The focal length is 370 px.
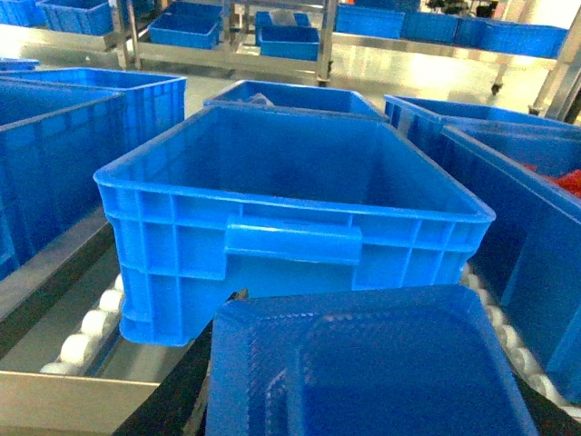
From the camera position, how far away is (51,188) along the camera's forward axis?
47.1cm

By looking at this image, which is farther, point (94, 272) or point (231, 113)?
point (231, 113)

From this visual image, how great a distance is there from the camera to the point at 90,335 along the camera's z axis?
1.164 ft

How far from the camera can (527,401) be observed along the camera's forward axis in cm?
6.2

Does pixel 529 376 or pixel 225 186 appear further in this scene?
pixel 225 186

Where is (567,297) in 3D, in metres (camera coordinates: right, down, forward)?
(0.256, 0.068, 0.344)

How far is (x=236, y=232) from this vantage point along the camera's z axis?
10.35 inches

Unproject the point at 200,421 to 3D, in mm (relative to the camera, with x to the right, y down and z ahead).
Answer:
(-18, 35, 65)

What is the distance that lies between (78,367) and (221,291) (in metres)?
0.16

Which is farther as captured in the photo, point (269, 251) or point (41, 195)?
point (41, 195)

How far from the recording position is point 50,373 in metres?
0.29

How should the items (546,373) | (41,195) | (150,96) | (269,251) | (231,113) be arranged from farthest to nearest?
(150,96)
(231,113)
(41,195)
(546,373)
(269,251)

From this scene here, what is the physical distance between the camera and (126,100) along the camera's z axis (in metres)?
0.72

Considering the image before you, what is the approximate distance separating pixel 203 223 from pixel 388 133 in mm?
428

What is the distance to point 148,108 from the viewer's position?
82.9cm

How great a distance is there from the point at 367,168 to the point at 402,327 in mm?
636

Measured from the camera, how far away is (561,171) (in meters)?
0.71

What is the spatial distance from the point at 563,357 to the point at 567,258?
9.6cm

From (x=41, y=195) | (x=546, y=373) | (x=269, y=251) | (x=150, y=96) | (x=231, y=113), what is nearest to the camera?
(x=269, y=251)

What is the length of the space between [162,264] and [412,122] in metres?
0.71

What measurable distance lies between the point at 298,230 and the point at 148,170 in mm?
182

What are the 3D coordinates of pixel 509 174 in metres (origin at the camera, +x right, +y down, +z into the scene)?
(0.256, -0.062, 0.440)

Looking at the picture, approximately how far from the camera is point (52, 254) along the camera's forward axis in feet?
1.41
